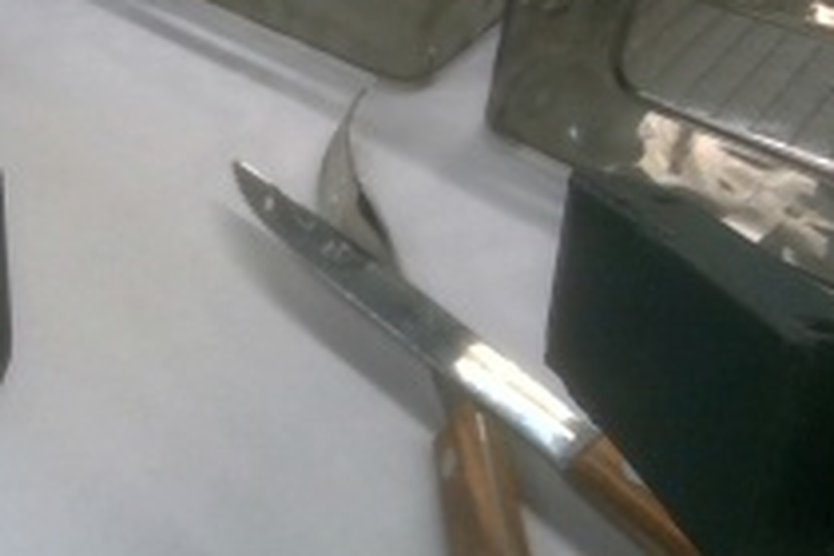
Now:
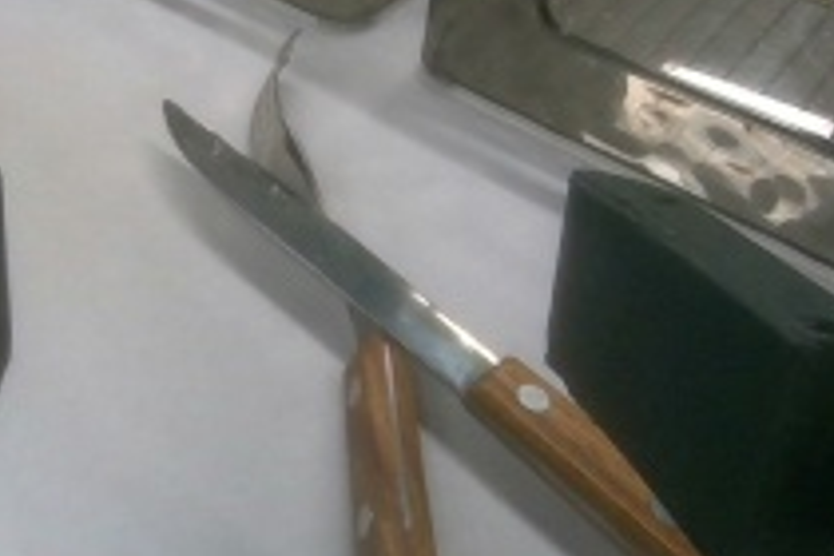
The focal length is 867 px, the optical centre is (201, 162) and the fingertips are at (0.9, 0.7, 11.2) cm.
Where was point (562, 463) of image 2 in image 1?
[664, 533]
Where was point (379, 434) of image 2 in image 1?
[480, 510]
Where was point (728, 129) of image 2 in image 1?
[805, 188]
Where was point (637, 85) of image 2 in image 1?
[710, 144]
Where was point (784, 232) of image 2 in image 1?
out of view
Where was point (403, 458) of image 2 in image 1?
[506, 535]
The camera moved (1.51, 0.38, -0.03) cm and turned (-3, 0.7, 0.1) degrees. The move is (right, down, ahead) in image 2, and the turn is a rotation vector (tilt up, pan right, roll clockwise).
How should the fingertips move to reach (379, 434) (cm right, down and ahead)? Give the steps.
In image 1: (480, 510)
Lens distortion: small
Corrected for the turn = (480, 510) rotated by (3, -0.7, -0.1) degrees = (464, 457)
Parallax in x = 464 - 379 = 85 px
Pixels from centre = 464 - 201 = 263 px
Depth = (focal length · move right - pixels from centre · move ahead) / parallax = (867 · 1.51 - 263 · (-0.03)) / 85 = (1309.17 - (-7.89)) / 85 = 1317.06 / 85 = 15.5 cm
Right of the camera = (x - centre x) · depth / focal length = (379 - 201) · 15.5 / 867 = 3.2 cm
Down from the camera = (y - centre y) · depth / focal length = (434 - 162) · 15.5 / 867 = 4.9 cm
From the fingertips = (right, down, depth) - fingertips = (3.2, 4.9, 15.5) - (0.9, 0.7, 11.2) = (2.3, 4.2, 4.3) cm
Between the fingers? no
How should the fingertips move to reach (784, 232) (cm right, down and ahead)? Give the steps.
In image 1: out of view, so can't triangulate
Estimated depth ≈ 19.7 cm
Right of the camera ≈ 13.4 cm
Down from the camera ≈ 1.6 cm
From the fingertips = (right, down, depth) - fingertips = (13.4, 1.6, 19.7) - (0.9, 0.7, 11.2) = (12.5, 0.9, 8.5) cm
Between the fingers? no
